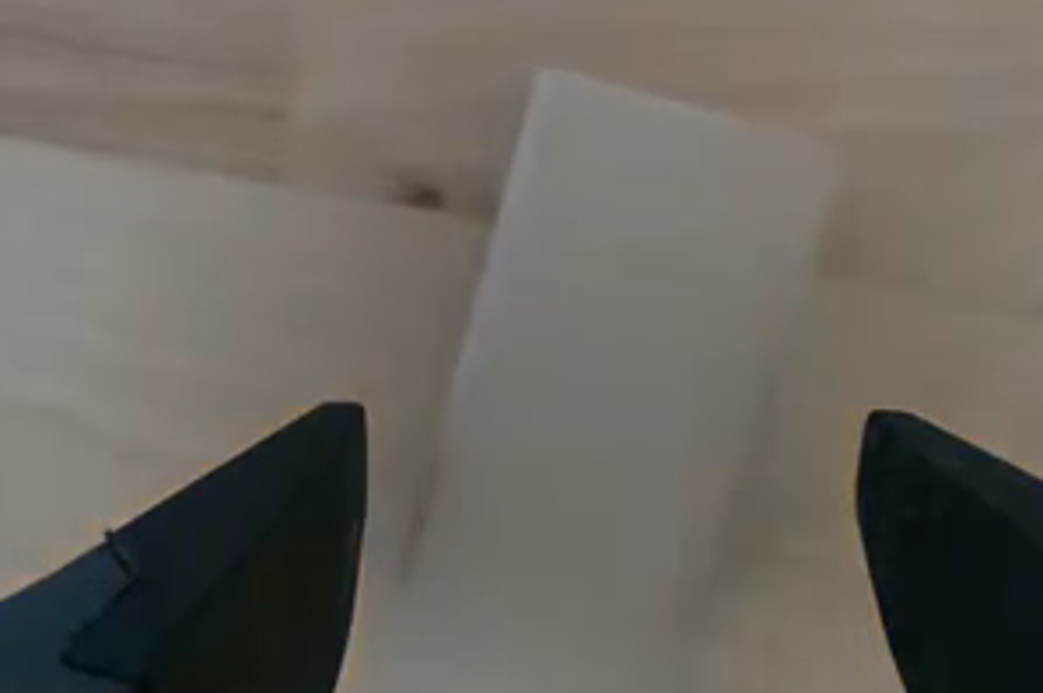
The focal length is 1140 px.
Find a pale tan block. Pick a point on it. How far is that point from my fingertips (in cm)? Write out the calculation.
Where the fingertips would meet: at (620, 461), depth: about 11.0 cm
Pale tan block: at (607, 411), depth: about 12.9 cm
Forward = object depth - fingertip depth = 12.9 - 11.0 = 1.9 cm
Right of the fingertips: about 0.0 cm
Down from the fingertips: about -0.2 cm
Distance = sqrt(forward^2 + right^2 + down^2) = sqrt(1.9^2 + 0.0^2 + (-0.2)^2) = 1.9 cm
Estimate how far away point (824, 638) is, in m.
0.128
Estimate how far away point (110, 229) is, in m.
0.136
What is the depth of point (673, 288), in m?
0.126
